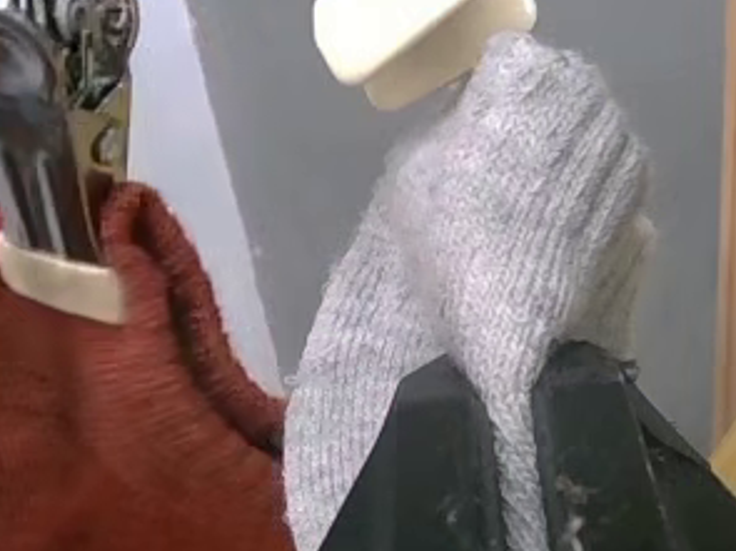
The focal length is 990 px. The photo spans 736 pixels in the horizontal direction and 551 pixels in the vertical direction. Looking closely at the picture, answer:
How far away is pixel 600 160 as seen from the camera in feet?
0.320

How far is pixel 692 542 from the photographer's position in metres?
0.067

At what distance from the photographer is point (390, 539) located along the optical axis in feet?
0.225

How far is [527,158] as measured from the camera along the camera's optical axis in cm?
9.6

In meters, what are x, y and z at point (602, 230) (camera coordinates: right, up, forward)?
(0.023, 0.004, 0.096)

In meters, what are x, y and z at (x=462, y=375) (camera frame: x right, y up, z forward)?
(0.009, -0.009, 0.090)

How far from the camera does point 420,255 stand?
0.100m

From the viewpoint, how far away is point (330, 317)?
11.0 centimetres

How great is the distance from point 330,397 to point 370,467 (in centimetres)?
2.6

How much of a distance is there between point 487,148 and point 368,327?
0.023 meters

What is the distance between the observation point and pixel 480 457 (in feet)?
0.250

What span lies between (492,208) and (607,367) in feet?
0.063

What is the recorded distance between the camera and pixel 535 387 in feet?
0.279

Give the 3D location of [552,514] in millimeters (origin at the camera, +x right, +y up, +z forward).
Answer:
(13, -17, 70)

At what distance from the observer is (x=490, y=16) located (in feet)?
0.359
